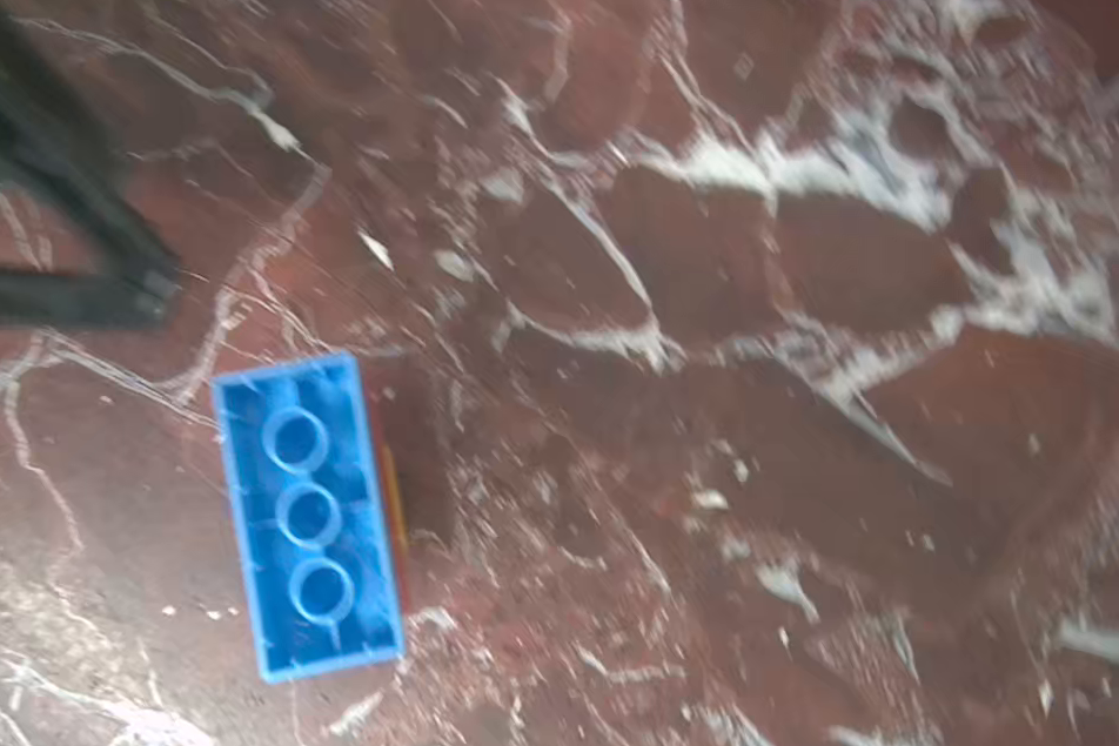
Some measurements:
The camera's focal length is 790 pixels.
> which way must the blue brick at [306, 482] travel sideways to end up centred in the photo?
right
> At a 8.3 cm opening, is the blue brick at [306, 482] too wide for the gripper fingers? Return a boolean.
False
